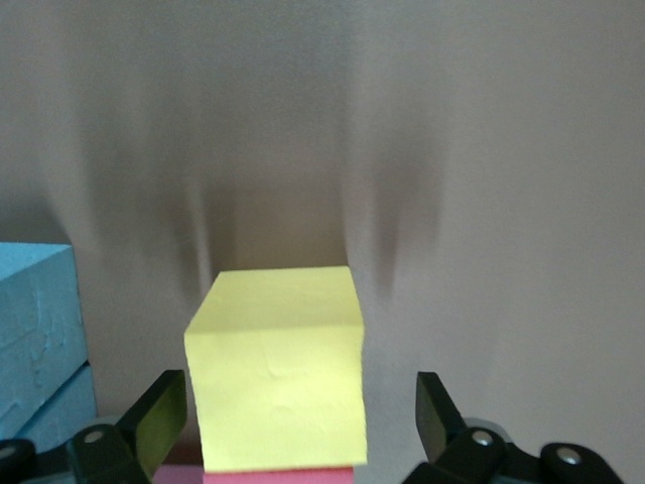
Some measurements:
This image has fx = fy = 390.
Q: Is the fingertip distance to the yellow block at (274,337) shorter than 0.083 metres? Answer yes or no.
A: yes
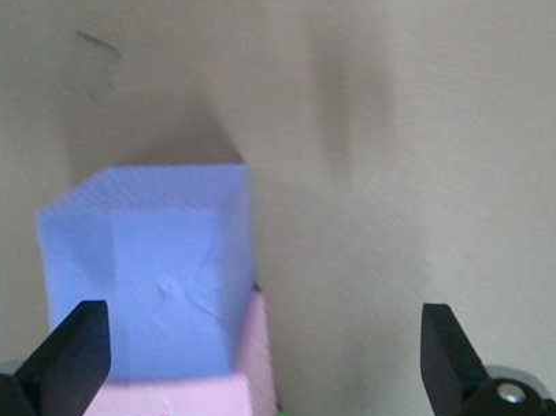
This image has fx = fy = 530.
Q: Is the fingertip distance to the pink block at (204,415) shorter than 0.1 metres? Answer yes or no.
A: yes
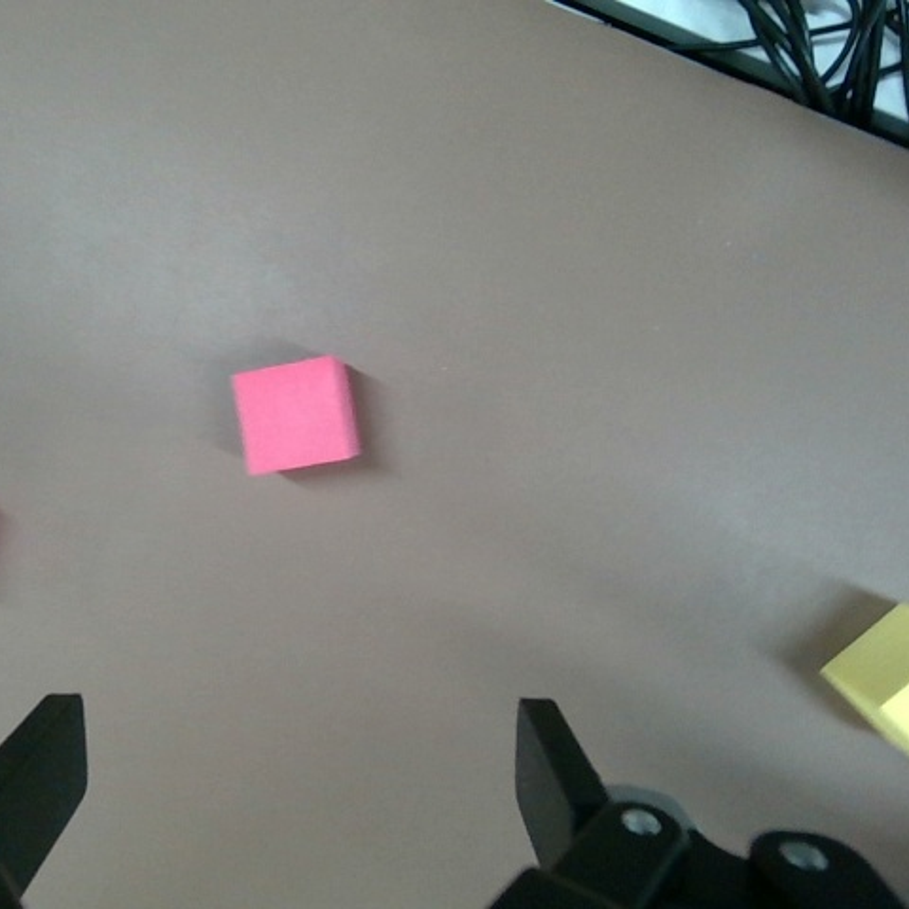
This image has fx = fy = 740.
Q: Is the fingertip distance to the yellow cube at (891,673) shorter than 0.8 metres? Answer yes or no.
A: yes
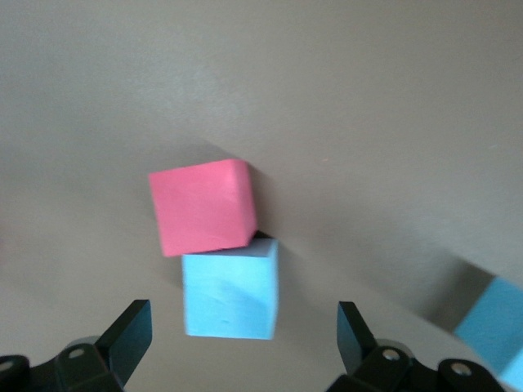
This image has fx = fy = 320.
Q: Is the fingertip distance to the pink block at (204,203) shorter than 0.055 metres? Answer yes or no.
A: no
